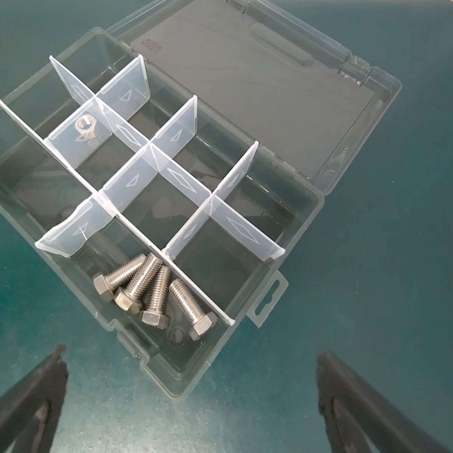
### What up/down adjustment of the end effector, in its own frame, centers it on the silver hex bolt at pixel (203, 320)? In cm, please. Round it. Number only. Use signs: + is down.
8

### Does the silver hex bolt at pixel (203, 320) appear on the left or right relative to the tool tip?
right

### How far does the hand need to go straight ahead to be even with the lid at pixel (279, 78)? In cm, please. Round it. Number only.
31

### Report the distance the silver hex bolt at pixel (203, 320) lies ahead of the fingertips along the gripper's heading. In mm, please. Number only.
100

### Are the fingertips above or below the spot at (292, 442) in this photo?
above

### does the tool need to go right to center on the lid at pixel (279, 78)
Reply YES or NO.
YES

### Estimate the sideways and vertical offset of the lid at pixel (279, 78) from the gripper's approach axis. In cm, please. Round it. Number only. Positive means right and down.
(12, -9)

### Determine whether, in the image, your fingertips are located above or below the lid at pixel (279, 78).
below

